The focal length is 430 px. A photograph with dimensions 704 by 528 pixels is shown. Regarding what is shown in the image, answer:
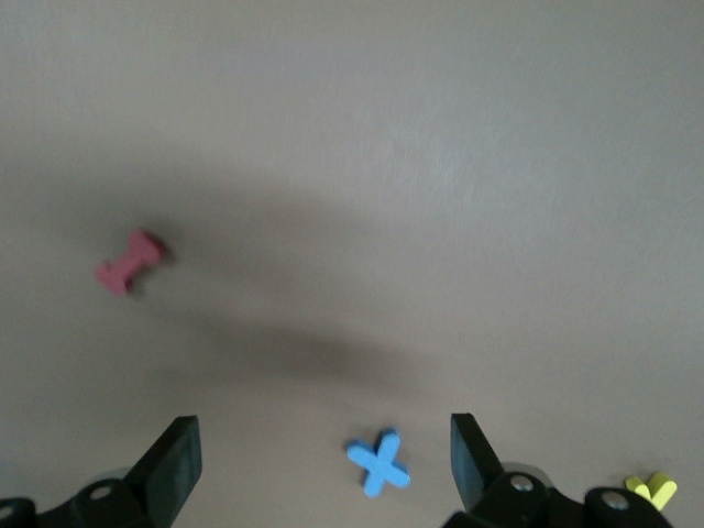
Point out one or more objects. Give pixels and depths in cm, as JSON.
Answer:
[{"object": "blue plus-shape", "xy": [378, 463], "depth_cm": 21.9}]

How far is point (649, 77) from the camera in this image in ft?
0.635

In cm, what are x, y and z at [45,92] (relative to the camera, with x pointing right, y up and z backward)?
(-13.6, 7.6, -18.5)

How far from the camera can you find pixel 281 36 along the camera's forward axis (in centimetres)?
18.5

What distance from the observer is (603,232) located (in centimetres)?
20.6

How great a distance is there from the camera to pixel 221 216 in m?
0.198

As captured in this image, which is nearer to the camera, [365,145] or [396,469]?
[365,145]

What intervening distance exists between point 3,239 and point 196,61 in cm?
12.2

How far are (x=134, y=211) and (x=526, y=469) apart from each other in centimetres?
23.8

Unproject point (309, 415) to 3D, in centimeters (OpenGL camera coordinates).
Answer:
(-2.3, -7.6, -21.7)

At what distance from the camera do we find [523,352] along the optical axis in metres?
0.215

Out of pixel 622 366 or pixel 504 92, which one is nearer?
pixel 504 92

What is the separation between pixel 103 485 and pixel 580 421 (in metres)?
0.218

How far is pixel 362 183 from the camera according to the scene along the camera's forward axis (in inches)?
7.79

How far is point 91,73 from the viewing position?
0.184m

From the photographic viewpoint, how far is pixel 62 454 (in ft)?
0.708

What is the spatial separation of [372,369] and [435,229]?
7.6cm

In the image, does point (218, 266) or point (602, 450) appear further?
point (602, 450)
